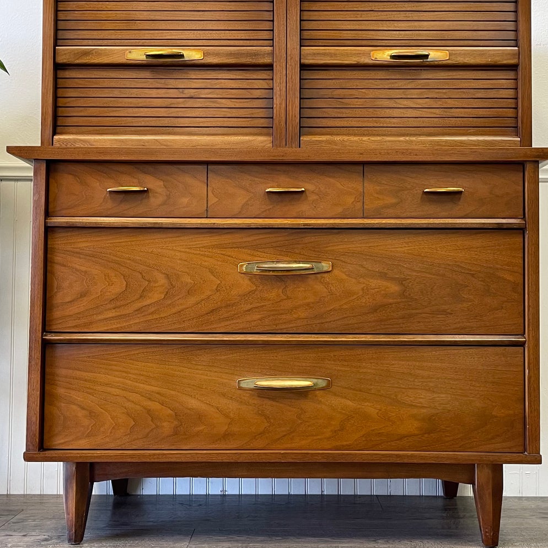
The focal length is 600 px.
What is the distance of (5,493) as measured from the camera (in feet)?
5.34

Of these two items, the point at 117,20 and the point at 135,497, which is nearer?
the point at 117,20

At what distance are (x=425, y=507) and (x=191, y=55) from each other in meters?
1.20

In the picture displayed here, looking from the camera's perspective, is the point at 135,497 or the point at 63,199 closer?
the point at 63,199

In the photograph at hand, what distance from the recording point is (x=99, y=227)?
3.98 ft

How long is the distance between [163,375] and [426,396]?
523 millimetres

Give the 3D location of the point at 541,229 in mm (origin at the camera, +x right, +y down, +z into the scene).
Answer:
(719, -121, 1592)

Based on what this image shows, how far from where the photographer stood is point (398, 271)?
1.19 metres

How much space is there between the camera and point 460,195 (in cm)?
120

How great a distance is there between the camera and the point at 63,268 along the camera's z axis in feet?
3.99

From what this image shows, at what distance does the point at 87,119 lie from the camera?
1273mm

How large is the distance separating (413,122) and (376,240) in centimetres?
27

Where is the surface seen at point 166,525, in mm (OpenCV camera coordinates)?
(-241, 566, 1372)

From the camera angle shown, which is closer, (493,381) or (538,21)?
(493,381)

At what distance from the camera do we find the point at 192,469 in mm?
1246

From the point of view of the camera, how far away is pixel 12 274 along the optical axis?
5.35ft

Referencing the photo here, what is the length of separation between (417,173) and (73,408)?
2.72ft

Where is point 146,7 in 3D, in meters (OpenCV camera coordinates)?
(-0.27, -0.56, 1.27)

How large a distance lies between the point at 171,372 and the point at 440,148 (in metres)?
0.69

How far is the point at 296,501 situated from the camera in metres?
1.54

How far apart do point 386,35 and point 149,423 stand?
937mm
